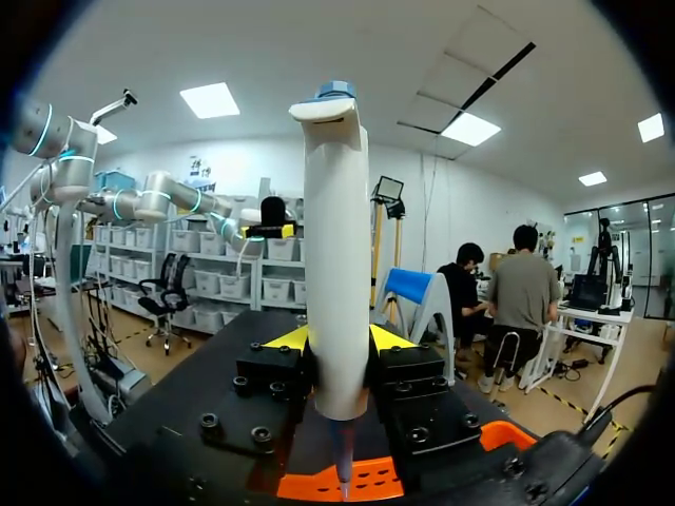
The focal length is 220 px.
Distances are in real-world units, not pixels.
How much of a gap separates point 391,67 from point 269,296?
7.995 feet

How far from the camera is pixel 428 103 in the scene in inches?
71.89

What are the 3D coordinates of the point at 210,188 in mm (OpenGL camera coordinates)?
(-1795, 809, -2586)

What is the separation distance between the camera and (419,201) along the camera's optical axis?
2895 millimetres

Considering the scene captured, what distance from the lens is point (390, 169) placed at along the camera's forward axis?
9.434ft

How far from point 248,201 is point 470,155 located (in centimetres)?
311.6

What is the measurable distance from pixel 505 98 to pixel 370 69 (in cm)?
136.1

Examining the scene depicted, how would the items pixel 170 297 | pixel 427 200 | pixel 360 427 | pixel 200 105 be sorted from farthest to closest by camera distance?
pixel 427 200
pixel 200 105
pixel 170 297
pixel 360 427

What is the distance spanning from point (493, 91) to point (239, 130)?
9.987 feet

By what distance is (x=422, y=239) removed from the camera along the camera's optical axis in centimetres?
286.5

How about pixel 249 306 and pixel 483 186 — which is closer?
pixel 249 306

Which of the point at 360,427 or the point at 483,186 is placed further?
the point at 483,186

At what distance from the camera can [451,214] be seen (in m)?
2.96

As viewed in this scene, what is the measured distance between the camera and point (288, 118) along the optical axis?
232.1 centimetres

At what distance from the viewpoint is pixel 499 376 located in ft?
3.45

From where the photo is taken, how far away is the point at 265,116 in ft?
7.35

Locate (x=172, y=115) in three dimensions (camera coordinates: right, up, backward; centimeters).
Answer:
(-216.5, 168.7, -183.4)

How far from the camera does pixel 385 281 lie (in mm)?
681

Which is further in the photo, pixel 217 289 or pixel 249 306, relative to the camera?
pixel 249 306

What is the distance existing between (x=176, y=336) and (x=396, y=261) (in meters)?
2.52

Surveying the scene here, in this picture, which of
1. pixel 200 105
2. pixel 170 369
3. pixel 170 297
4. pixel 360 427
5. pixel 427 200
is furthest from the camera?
pixel 427 200

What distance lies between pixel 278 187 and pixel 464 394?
280.4 centimetres

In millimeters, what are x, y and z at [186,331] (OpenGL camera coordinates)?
(-1862, -1006, -2045)
